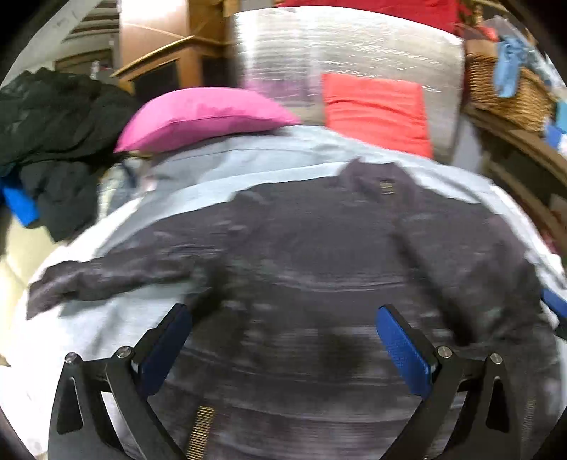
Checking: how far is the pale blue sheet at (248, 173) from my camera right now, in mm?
It's roughly 462 mm from the lens.
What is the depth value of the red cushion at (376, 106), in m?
Approximately 0.613 m.
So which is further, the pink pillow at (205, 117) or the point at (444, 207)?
The pink pillow at (205, 117), it's more distant.
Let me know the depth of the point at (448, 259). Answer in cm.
22.1 cm from the camera.
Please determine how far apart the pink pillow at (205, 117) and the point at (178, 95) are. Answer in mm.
It's about 109 mm.
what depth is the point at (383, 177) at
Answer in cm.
Roughly 37.7 cm from the viewpoint.
